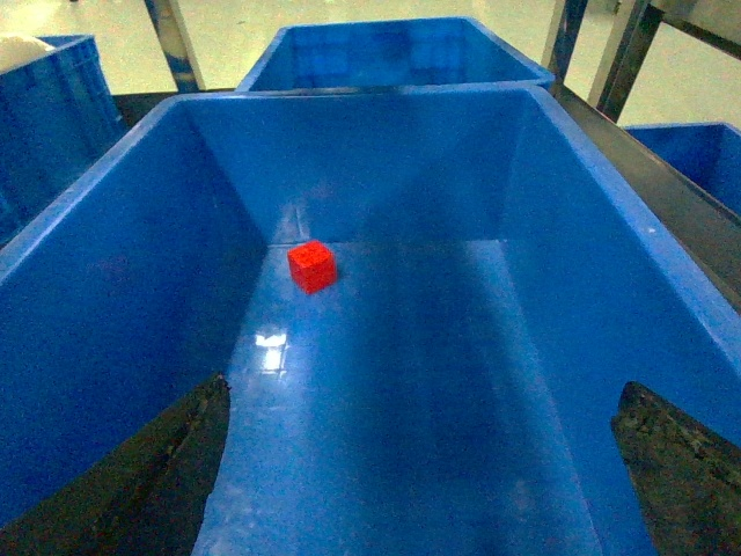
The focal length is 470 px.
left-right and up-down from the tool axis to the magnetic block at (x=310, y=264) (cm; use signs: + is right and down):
(-8.2, 13.6)
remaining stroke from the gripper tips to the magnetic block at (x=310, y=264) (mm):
326
